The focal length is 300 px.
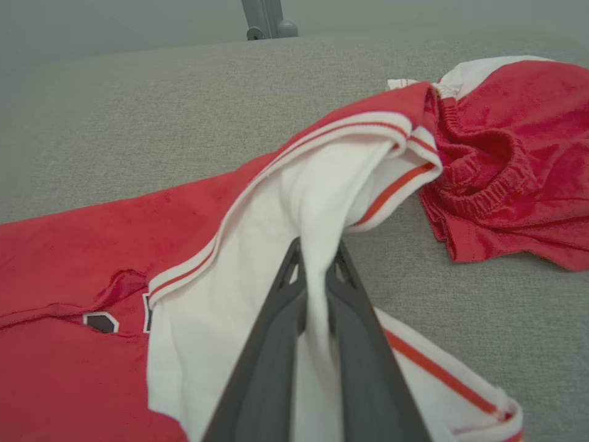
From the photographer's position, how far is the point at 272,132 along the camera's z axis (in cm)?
26.3

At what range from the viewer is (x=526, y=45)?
0.310m

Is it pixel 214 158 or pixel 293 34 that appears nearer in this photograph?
pixel 214 158

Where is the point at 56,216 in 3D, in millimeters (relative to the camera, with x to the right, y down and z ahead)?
(-189, -4, 242)

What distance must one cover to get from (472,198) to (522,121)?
0.269ft

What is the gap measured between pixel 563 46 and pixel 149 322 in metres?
0.476

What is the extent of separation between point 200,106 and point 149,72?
0.106 metres

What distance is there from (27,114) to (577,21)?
88.2 centimetres

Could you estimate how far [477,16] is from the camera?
539 mm

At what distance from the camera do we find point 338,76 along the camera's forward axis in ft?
0.966

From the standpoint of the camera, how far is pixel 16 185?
27.2cm

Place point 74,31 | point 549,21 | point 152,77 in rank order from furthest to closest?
point 74,31
point 549,21
point 152,77

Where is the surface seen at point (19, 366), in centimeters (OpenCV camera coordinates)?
(-18.1, 9.6, 19.7)

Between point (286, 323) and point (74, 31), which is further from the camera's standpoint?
point (74, 31)

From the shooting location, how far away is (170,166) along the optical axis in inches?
10.12

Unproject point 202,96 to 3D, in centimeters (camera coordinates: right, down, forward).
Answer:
(-9.1, -12.3, 30.0)

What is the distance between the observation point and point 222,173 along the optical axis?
24.6cm

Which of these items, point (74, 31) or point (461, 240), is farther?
point (74, 31)

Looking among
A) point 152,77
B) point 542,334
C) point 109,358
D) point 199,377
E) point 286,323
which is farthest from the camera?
point 152,77

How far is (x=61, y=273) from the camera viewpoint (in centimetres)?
21.9

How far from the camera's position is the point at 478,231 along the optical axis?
0.183 metres

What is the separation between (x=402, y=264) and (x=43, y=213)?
0.940 feet

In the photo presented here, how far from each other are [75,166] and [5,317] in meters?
0.133
